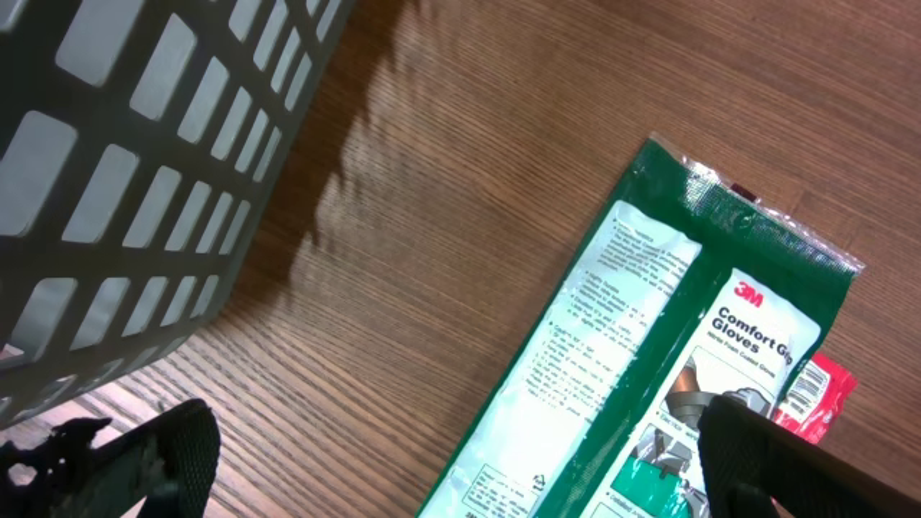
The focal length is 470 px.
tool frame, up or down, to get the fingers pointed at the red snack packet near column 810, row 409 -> down
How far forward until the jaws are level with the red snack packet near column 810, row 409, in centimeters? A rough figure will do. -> about 12 centimetres
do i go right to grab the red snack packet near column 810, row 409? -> yes
